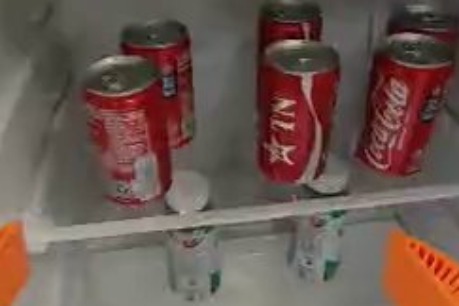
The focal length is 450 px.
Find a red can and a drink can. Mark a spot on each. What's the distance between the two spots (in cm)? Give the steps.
Red can: at (412, 65), depth ≈ 31.5 cm
Drink can: at (299, 70), depth ≈ 31.0 cm
Gap across the image ≈ 8.0 cm
Depth gap = 31.5 − 31.0 = 0.5 cm
Distance = √(gap across the image² + depth gap²) = √(8.0² + 0.5²) = 8.0 cm
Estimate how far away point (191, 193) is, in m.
0.415
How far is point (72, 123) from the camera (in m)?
0.465
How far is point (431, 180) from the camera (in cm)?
38.6
